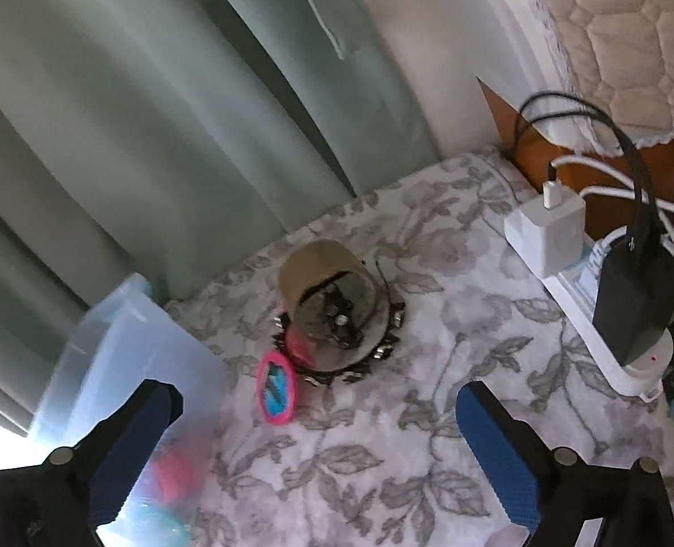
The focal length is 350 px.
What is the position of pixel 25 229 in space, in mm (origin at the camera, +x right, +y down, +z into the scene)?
(-513, -73, 403)

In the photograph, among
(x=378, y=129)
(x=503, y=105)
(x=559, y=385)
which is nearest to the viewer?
(x=559, y=385)

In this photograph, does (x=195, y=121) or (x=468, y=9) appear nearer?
(x=468, y=9)

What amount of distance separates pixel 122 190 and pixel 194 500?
420 millimetres

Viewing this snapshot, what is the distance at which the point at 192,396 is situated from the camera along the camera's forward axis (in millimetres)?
350

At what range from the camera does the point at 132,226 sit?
18.77 inches

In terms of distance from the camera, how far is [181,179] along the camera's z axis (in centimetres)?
43.5

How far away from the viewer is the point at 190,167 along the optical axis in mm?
424

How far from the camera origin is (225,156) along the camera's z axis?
422mm

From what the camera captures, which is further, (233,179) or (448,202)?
(233,179)

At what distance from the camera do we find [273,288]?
1.550 ft

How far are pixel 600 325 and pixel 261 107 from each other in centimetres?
38.6

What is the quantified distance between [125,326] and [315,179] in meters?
0.299

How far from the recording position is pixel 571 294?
0.666 ft

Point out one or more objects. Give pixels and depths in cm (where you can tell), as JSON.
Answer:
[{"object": "black adapter", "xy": [637, 301]}, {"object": "white charger", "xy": [549, 233], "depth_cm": 19.3}]

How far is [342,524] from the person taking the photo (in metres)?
0.210

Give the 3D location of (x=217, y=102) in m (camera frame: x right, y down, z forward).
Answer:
(-0.134, -0.198, 0.352)

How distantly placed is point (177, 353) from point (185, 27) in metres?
0.361
